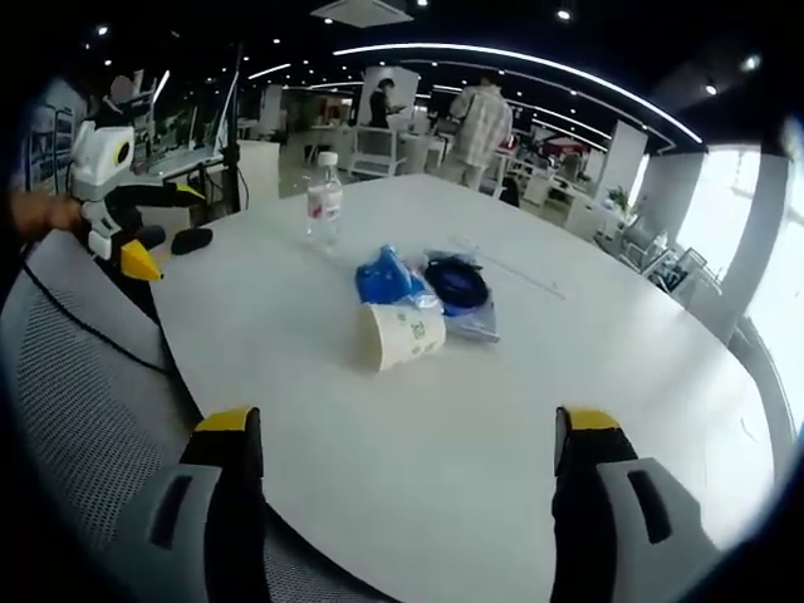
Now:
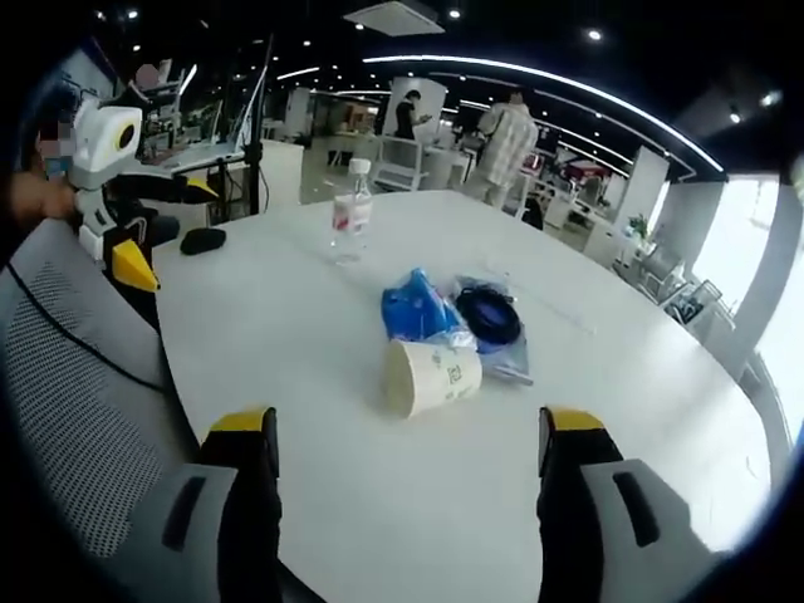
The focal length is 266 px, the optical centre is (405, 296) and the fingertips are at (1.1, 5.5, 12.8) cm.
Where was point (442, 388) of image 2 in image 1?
[408, 343]
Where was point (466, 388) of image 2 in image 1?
[431, 343]
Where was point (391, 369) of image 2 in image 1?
[362, 330]
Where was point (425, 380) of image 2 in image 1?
[390, 335]
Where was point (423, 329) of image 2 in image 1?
[393, 297]
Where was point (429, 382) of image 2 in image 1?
[394, 337]
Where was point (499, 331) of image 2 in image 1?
[465, 295]
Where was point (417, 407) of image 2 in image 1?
[386, 361]
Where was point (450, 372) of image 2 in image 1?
[414, 328]
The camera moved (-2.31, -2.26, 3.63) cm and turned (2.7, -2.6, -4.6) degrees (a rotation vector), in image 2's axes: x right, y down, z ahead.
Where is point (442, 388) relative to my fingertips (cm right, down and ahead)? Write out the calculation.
Same point in image 1: (408, 343)
Lens distortion: too large to triangulate
Estimated depth ≈ 22.7 cm
Right of the camera ≈ 3.3 cm
Down from the camera ≈ 8.3 cm
Offset = (right, down, depth) - fingertips = (3.3, 8.3, 22.7) - (1.1, 5.5, 12.8) = (2.2, 2.8, 9.9) cm
Between the fingers? no
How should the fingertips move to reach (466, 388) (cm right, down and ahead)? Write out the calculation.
Same point in image 1: (431, 343)
Lens distortion: too large to triangulate
Estimated depth ≈ 24.6 cm
Right of the camera ≈ 6.0 cm
Down from the camera ≈ 9.1 cm
Offset = (right, down, depth) - fingertips = (6.0, 9.1, 24.6) - (1.1, 5.5, 12.8) = (4.9, 3.6, 11.8) cm
Between the fingers? no
